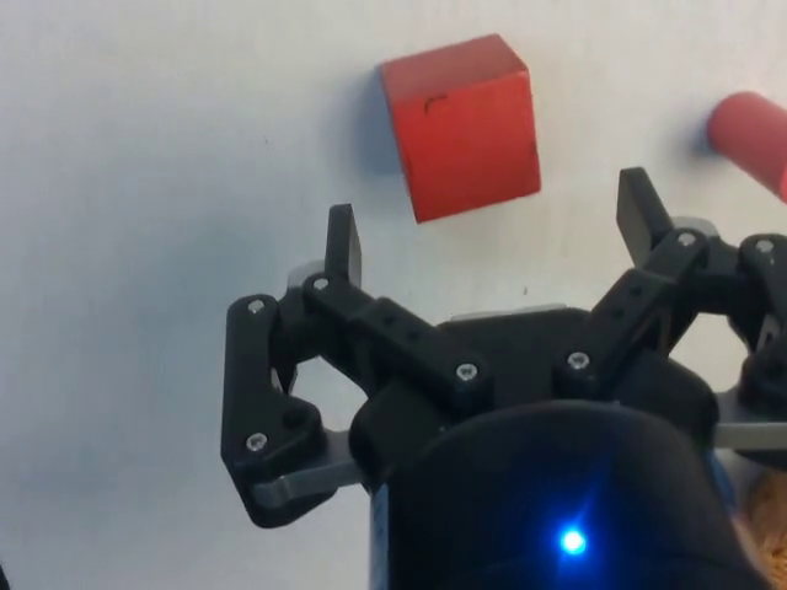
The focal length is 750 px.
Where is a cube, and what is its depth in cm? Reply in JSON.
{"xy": [461, 125], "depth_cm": 26.5}
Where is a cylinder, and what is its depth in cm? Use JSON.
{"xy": [749, 135], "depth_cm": 30.6}
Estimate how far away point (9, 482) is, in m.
0.403
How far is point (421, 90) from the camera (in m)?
0.265
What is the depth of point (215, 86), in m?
0.302
